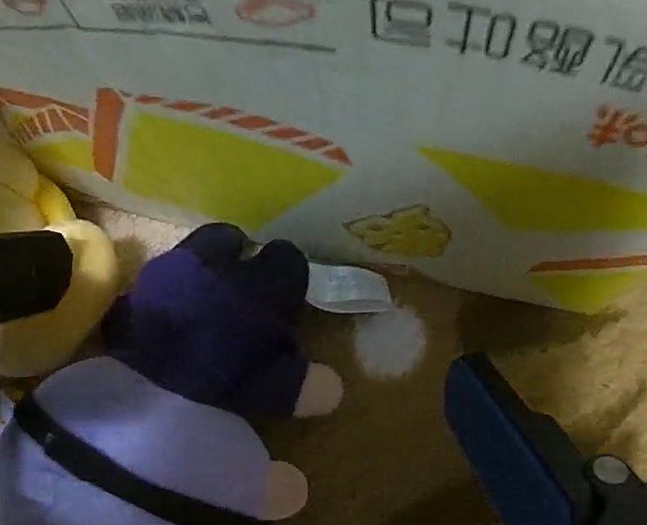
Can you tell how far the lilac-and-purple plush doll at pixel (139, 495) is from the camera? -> I'd estimate 3.4 in.
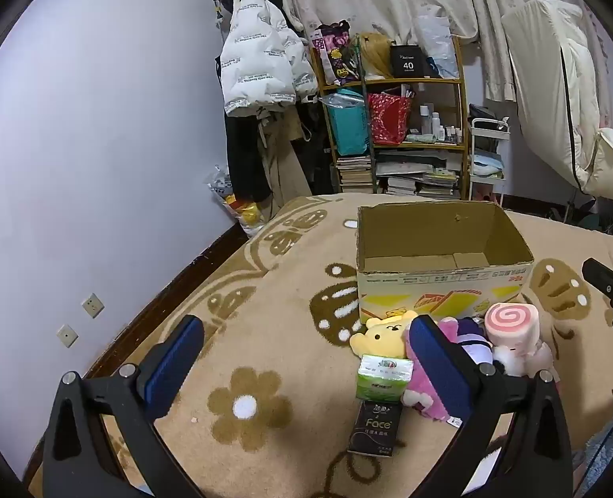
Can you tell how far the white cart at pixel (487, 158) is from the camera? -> I'd estimate 35.1 in.
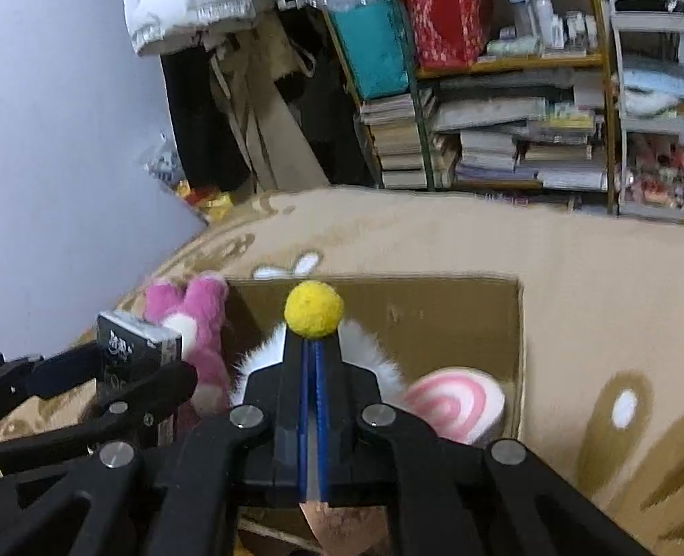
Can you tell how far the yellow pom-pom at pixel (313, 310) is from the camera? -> I'd estimate 4.4 in.
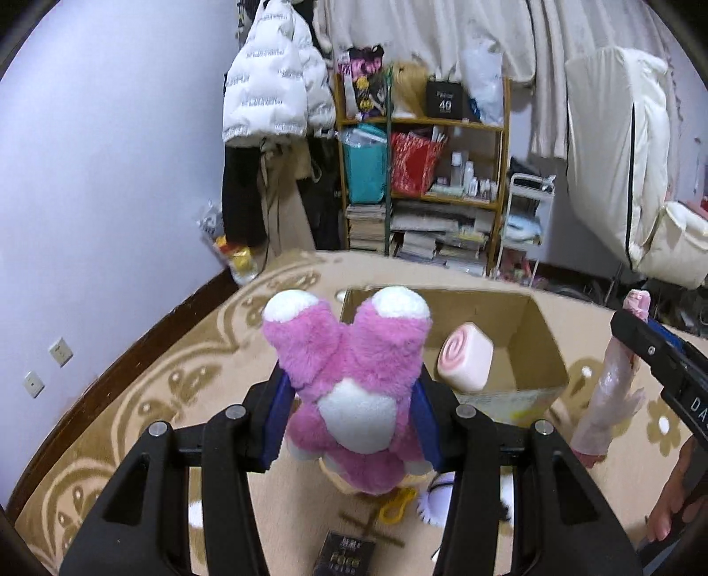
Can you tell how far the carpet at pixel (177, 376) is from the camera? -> I'd estimate 14.3 in.
